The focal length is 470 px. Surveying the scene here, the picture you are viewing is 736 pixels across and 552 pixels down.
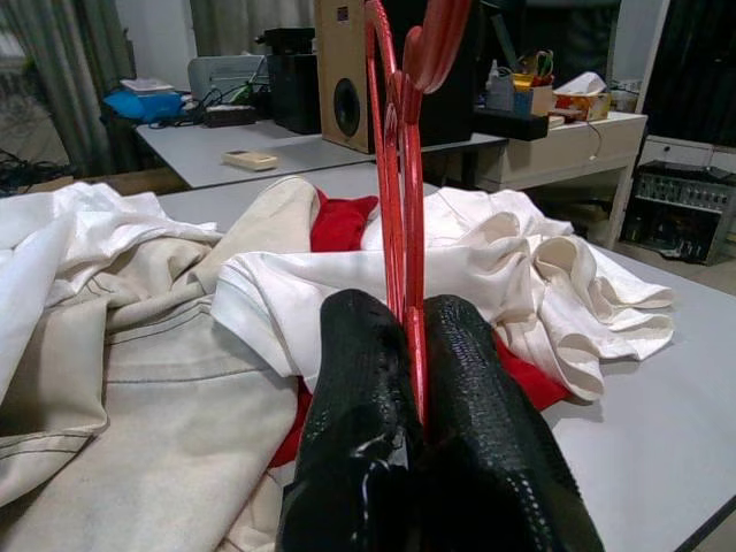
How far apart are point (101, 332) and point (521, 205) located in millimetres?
392

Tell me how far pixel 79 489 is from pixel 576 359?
0.881 ft

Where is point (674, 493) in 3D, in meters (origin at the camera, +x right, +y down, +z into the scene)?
(0.148, 0.108, 0.228)

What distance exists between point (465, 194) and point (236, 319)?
316 mm

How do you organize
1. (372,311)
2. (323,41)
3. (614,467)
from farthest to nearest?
(323,41)
(614,467)
(372,311)

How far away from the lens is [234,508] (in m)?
0.193

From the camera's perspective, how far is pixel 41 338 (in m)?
0.225

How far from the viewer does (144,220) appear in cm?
38.6

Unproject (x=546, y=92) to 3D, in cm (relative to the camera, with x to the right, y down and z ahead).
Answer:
(42.3, -42.8, 111.1)

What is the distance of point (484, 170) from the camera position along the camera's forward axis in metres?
1.073

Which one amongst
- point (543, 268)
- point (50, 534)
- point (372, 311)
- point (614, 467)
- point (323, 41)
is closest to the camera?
point (372, 311)

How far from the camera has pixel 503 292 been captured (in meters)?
0.264

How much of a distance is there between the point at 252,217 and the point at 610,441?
0.977 ft

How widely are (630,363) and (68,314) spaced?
0.340m

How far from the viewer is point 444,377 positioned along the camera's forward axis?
0.225ft

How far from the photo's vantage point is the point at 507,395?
0.064 metres

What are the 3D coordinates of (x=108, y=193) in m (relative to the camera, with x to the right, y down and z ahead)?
(-0.287, -0.086, 0.511)

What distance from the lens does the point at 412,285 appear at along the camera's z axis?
83 millimetres

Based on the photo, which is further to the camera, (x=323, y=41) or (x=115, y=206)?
(x=323, y=41)

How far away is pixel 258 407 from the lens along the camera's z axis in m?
0.233

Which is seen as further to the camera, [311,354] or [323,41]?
[323,41]

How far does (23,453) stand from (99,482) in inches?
1.27

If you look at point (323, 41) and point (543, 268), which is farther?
point (323, 41)
